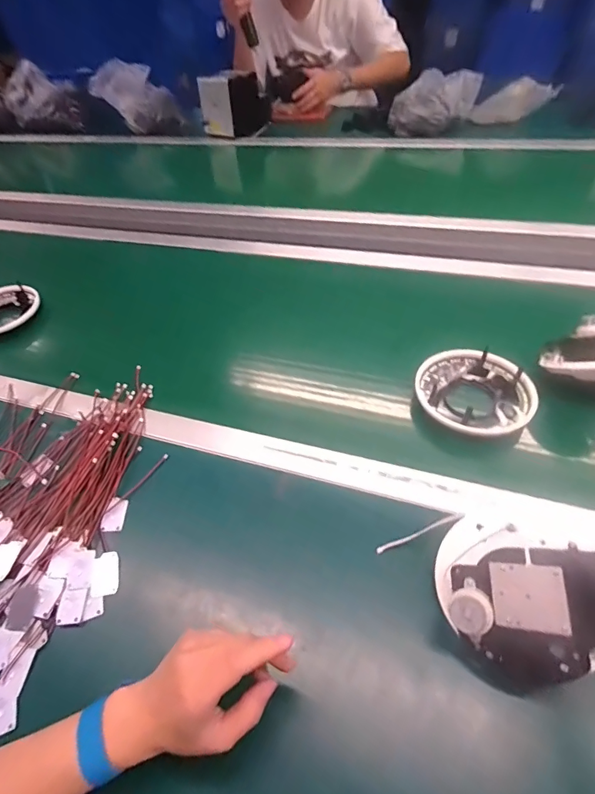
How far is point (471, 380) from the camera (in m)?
0.508
